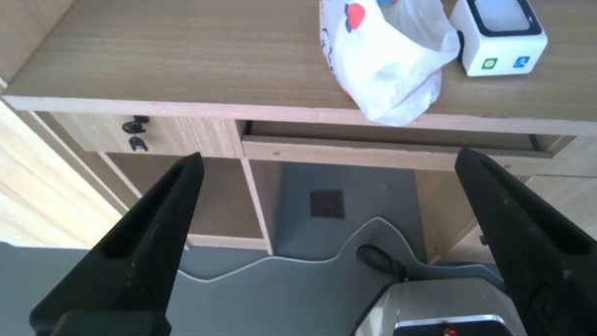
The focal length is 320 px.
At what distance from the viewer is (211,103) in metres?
0.45

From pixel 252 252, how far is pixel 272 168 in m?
0.32

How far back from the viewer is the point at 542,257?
82mm

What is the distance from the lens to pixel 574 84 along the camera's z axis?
474 millimetres

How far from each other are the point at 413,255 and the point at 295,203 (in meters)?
0.43

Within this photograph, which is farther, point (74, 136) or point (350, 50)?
point (74, 136)

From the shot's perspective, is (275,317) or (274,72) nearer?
(274,72)

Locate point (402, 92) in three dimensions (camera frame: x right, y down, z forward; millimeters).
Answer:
(122, -87, 383)

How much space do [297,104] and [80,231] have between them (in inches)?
32.62

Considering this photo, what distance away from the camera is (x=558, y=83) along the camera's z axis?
1.559 feet

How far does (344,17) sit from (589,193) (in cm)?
60.4

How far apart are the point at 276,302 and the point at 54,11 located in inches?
34.48

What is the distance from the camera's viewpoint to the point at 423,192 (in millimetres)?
1123

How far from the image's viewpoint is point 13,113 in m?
0.50

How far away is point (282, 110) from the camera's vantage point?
1.484 feet

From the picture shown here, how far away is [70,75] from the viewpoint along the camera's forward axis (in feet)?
1.60

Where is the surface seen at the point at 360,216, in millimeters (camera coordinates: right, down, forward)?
(221, 173, 1143)

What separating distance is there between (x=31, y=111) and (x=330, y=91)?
46.5 cm

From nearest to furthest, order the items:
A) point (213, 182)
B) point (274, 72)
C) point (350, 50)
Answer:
point (350, 50) → point (274, 72) → point (213, 182)

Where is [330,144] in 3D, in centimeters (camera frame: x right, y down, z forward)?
(5.4, -3.8, 54.6)

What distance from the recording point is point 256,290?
1011 millimetres

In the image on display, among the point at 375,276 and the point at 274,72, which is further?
the point at 375,276

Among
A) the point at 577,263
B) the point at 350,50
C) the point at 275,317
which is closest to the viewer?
the point at 577,263
